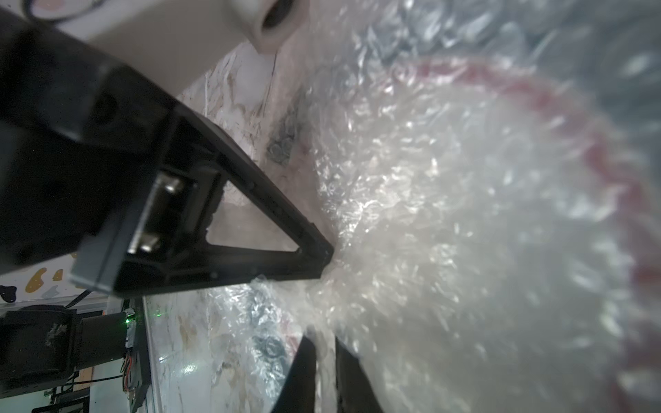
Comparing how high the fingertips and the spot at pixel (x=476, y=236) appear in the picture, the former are lower.
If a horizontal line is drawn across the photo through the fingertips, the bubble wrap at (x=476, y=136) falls above it.
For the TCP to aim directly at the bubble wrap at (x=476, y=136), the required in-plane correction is 5.1 centimeters right and 7.2 centimeters up.
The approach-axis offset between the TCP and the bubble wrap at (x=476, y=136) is 1.9 centimeters.
